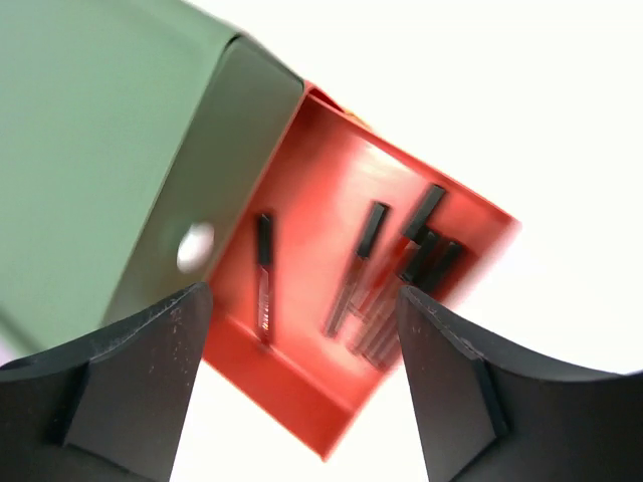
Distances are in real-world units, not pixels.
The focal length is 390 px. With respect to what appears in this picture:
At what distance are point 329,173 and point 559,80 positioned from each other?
0.191 metres

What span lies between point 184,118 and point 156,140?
1.6 cm

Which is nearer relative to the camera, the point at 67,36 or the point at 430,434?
the point at 430,434

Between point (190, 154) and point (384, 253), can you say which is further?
point (384, 253)

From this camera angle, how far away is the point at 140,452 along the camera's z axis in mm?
93

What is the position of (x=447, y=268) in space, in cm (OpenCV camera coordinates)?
(8.5, 1.4, 25.7)

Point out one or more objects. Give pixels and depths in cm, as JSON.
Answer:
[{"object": "green-topped box", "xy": [90, 151], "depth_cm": 16.8}]

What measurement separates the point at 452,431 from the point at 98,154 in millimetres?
168

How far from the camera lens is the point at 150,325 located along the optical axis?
9.9 cm

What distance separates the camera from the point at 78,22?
0.546 ft

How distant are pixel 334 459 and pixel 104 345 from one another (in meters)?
0.355

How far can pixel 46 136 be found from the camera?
0.177 metres

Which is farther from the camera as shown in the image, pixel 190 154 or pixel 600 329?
pixel 600 329

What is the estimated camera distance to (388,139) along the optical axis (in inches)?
13.36

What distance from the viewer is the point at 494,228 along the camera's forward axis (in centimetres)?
25.2

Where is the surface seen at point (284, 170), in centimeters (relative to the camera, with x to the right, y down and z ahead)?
(-2.4, -5.6, 28.6)

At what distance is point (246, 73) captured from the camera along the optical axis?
158 mm

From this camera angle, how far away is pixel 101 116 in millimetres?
165
